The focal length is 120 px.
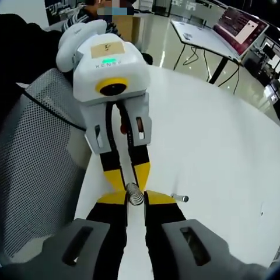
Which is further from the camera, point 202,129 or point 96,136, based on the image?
point 202,129

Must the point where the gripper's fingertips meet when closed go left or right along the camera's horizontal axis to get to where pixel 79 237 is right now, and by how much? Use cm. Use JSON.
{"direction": "left", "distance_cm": 2.5}

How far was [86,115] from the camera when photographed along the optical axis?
0.440ft

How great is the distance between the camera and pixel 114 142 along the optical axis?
0.496 ft

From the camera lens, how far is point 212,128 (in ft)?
1.026

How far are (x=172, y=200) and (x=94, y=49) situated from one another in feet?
0.453

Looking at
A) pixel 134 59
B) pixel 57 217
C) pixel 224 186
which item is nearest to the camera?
pixel 134 59

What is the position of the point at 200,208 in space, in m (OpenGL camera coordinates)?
(0.138, -0.151, -0.223)

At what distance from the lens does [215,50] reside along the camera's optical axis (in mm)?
284

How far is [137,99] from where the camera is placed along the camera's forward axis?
0.143m

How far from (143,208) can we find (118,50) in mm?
249

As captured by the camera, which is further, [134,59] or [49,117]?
[49,117]

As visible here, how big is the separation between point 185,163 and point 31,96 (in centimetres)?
31.9

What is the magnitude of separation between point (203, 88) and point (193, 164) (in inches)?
11.49

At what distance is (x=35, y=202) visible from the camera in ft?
0.459

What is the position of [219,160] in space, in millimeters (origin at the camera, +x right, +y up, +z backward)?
(212, -53, -275)

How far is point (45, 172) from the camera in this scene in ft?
0.547

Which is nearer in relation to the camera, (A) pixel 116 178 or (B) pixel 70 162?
(A) pixel 116 178

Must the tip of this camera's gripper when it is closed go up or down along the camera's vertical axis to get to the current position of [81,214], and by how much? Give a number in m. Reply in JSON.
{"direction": "down", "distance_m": 0.092}

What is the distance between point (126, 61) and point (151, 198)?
108mm

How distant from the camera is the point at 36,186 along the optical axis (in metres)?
0.147

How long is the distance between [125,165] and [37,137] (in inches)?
6.97

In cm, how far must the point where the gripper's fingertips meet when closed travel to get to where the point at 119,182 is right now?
2.9

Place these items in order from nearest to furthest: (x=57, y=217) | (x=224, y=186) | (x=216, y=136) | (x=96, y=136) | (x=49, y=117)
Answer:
(x=96, y=136) → (x=49, y=117) → (x=57, y=217) → (x=224, y=186) → (x=216, y=136)

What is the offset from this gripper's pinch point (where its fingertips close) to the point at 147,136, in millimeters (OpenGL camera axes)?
(14, 64, -24)

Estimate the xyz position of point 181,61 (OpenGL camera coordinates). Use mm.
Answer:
(741, 1328, -1734)

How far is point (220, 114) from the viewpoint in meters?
0.341
